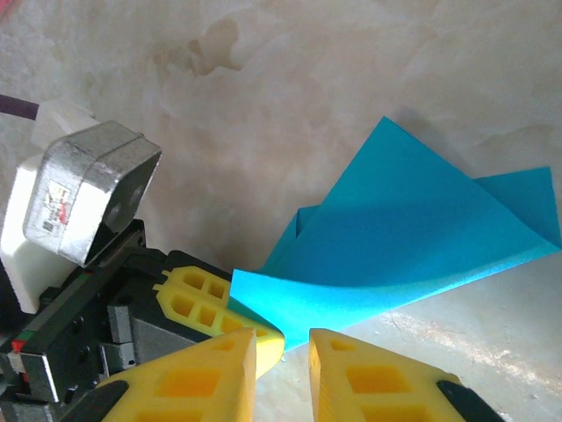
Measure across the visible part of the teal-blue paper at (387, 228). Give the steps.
Real size ≈ 6.0 cm
Edge pixels: (360, 151), (414, 300)
Size in the image = √((414 − 360)² + (300 − 151)²) = 158 px
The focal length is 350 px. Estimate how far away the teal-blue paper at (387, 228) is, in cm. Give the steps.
Depth = focal length × real size / size in the image = 350 × 6.0 / 158 = 13.3 cm
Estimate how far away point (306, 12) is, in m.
0.150
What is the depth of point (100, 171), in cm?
10.7
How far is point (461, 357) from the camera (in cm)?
12.7
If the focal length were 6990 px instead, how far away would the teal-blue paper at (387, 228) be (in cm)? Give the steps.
Depth = focal length × real size / size in the image = 6990 × 6.0 / 158 = 265.4 cm
